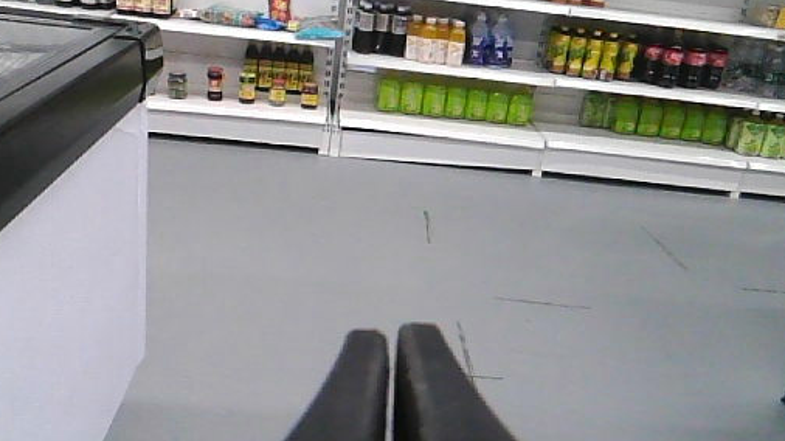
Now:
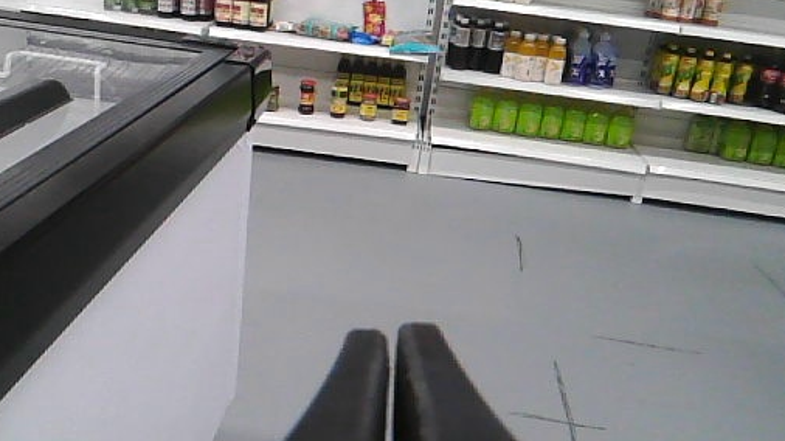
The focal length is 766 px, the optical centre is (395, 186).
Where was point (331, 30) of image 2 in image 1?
[236, 16]
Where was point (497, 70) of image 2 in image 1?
[401, 53]
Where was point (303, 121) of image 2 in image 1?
[212, 108]
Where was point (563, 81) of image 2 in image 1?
[464, 62]
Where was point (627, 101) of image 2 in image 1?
[525, 80]
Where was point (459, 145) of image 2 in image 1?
[369, 126]
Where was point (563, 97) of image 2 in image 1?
[465, 77]
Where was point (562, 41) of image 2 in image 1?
[461, 24]
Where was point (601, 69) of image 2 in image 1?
[499, 50]
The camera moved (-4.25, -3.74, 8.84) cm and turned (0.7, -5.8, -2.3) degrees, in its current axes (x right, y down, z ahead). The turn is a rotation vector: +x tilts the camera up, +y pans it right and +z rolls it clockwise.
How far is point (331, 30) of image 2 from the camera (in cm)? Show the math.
Same point in image 1: (236, 16)
Lens distortion: small
With the camera's turn undone = (236, 16) rotated by (-0.7, 5.8, 2.3) degrees = (322, 24)
Shift in x = 322 - 331 = -9 px, too small to triangulate
Depth by eye: about 312.8 cm
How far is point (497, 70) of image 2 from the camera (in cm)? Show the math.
Same point in image 1: (401, 53)
Lens distortion: small
With the camera's turn undone = (401, 53) rotated by (-0.7, 5.8, 2.3) degrees = (484, 64)
Shift in x = 484 - 497 = -13 px
Pixels from centre = 484 - 395 = 89 px
Depth = (focal length * move right - pixels from centre * move ahead) / shift = (766 * (-4.25) - 89 * 8.84) / (-13) = (-3255.5 - 786.76) / (-13) = -4042.26 / (-13) = 310.9 cm
